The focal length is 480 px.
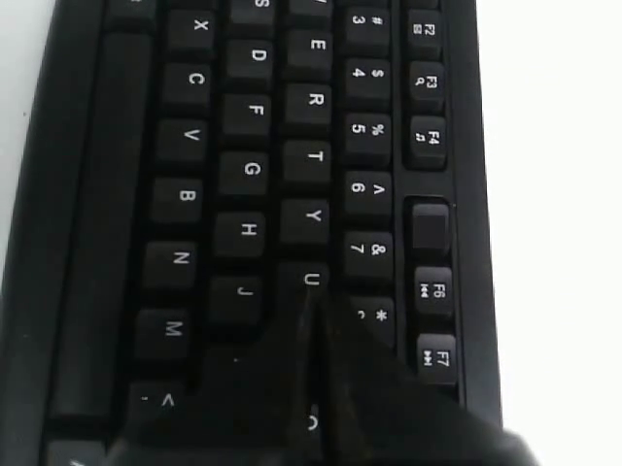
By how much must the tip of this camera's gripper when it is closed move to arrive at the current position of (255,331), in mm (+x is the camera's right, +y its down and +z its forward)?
(-17, -1, 13)

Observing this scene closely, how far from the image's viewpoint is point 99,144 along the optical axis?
145 millimetres

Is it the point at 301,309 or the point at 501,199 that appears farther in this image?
the point at 501,199

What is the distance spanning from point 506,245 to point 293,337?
0.352 ft

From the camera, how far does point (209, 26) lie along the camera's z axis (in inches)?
6.07

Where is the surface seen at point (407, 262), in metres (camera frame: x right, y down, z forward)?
(0.029, 0.015, 0.141)

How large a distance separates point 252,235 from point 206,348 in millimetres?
34

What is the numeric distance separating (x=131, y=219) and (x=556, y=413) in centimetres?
15.0

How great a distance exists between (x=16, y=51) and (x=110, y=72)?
46mm

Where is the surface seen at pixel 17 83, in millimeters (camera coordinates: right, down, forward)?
(-100, -44, 166)

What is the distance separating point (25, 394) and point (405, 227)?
114 millimetres

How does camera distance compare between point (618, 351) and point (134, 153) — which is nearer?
point (134, 153)

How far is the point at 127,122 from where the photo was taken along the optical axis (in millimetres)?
146

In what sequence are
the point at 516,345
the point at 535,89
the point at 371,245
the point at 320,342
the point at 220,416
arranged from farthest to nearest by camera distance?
the point at 535,89 > the point at 516,345 > the point at 371,245 > the point at 320,342 > the point at 220,416

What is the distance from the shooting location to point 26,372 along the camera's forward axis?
13.0 cm

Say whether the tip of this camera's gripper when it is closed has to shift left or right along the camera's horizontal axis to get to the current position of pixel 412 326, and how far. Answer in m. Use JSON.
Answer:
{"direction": "right", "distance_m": 0.028}

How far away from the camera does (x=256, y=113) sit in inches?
5.84

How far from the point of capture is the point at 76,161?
14.5cm

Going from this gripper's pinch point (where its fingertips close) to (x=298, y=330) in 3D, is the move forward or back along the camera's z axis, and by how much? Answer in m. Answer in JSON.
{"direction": "back", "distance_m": 0.028}

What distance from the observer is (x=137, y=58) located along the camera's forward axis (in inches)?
5.94

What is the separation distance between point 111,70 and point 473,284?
129 mm

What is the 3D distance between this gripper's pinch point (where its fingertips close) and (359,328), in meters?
0.029

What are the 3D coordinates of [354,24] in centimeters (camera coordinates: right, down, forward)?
(1.4, -6.2, 15.7)

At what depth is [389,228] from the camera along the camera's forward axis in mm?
144

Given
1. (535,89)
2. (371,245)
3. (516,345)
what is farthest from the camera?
(535,89)

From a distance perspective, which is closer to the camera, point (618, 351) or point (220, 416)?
point (220, 416)

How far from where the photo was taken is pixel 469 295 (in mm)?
142
